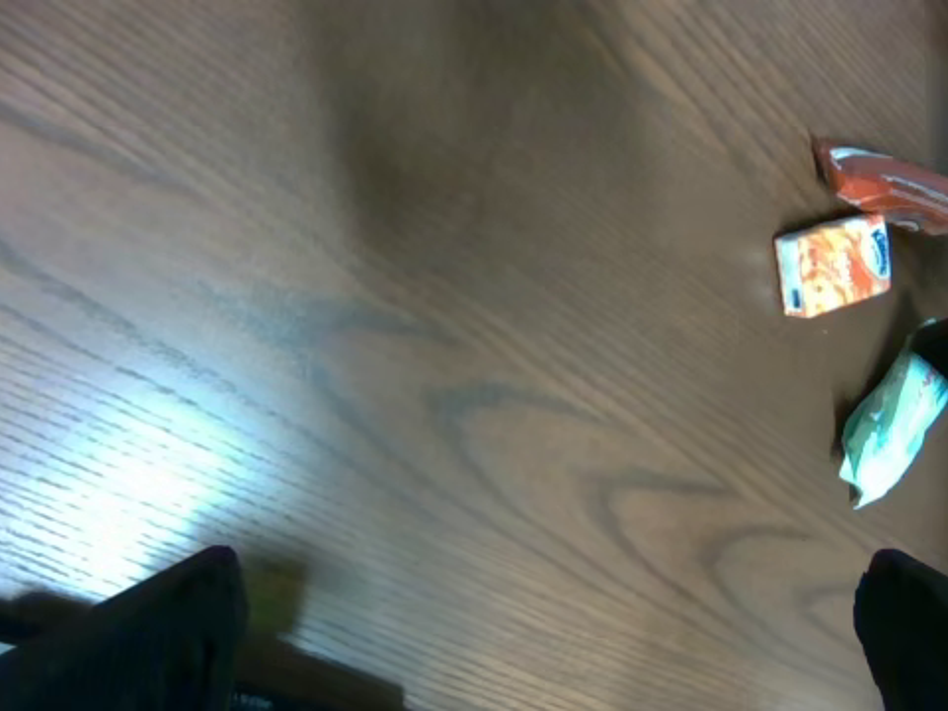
Prompt: Can you confirm the green packet lies to the right of the end effector? True or false?
Response: True.

Prompt: What forward distance along the approach axis separates the fingertips from the green packet in inches?
Response: Approx. 12.1 in.

